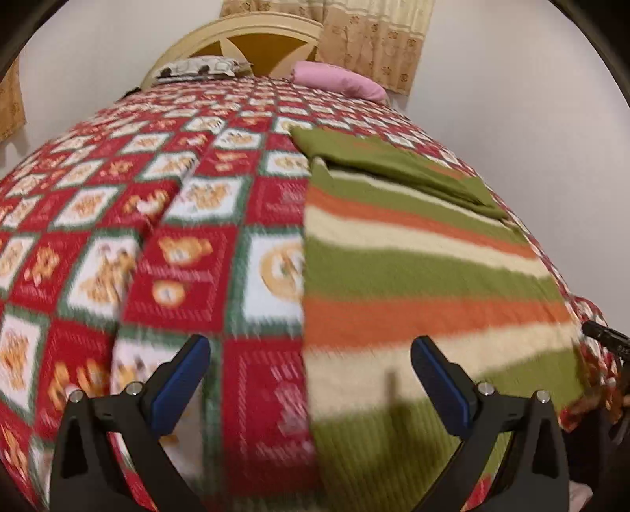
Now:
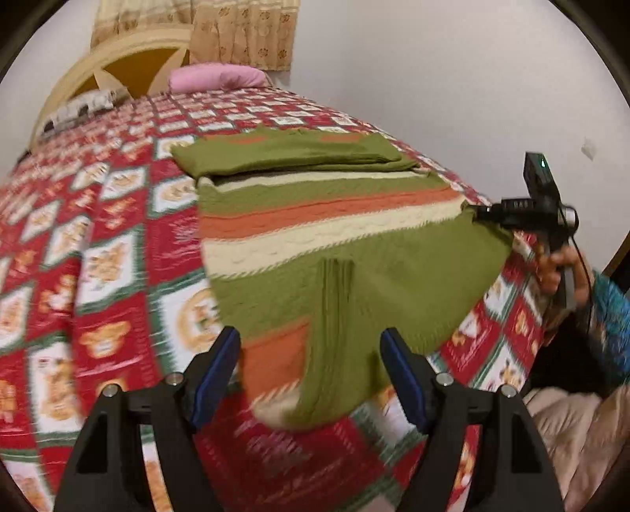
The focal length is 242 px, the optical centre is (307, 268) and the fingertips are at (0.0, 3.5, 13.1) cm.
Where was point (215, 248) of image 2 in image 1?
[317, 216]
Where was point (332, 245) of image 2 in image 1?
[419, 253]
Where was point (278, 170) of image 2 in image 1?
[385, 177]
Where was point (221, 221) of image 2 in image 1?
[328, 198]
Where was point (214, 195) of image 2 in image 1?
[325, 175]
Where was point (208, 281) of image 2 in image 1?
[303, 239]
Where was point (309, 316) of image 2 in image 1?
[382, 301]
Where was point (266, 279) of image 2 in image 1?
[355, 257]
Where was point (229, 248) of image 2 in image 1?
[329, 221]
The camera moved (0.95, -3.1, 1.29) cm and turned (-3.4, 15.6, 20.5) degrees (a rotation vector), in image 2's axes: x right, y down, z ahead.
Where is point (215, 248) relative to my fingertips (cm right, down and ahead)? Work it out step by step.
Same point in image 1: (317, 216)
Lens distortion: small
Corrected for the turn = (317, 216) rotated by (3.4, -15.6, -20.5) degrees = (228, 211)
Shift in y = 211 - 248 = -37 px
Pixels from centre = 211 - 268 = -57 px
Depth = (focal length × move down - pixels from centre × move ahead) / shift = (242 × (-3.1) - (-57) × 1.29) / (-37) = (-750.2 - (-73.53)) / (-37) = -676.67 / (-37) = 18.3 cm
Right of the camera ≈ -7.3 cm
Down from the camera ≈ -1.6 cm
Offset = (right, down, depth) - fingertips = (-7.3, -1.6, 18.3) - (0.0, 3.5, 13.1) = (-7.3, -5.1, 5.2) cm
Would closing now pinch that exact spot? no
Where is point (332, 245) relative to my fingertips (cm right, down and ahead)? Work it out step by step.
Same point in image 1: (419, 253)
Lens distortion: too large to triangulate
Depth ≈ 20.6 cm
Right of the camera = (x - centre x) × depth / focal length = (332 - 307) × 20.6 / 242 = 2.1 cm
Down from the camera = (y - centre y) × depth / focal length = (245 - 268) × 20.6 / 242 = -2.0 cm
Offset = (right, down, depth) - fingertips = (2.1, -2.0, 20.6) - (0.0, 3.5, 13.1) = (2.1, -5.5, 7.5) cm
Would closing now pinch that exact spot? no
